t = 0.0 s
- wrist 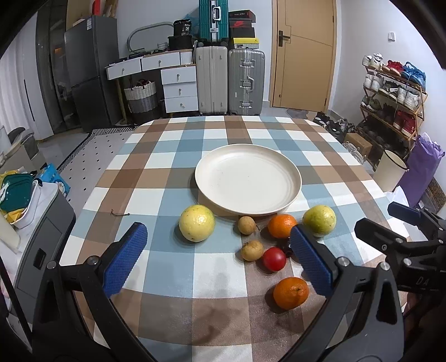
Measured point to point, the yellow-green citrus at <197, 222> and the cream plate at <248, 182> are 14.9 centimetres apart.
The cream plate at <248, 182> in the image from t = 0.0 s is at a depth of 32.2 centimetres.
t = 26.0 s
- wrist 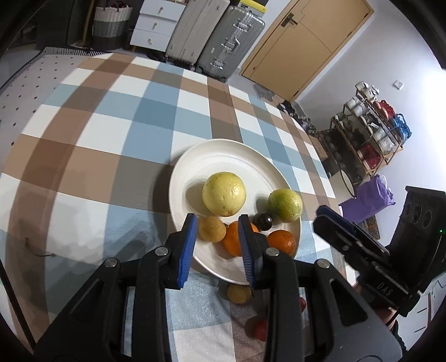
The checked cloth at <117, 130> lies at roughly 20.0 centimetres from the camera.
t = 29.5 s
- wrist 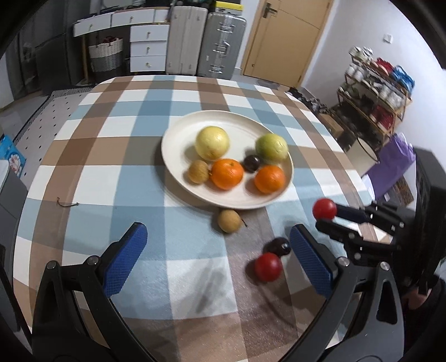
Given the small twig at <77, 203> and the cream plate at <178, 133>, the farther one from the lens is the cream plate.
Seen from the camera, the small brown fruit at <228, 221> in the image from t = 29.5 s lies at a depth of 17.6 centimetres.
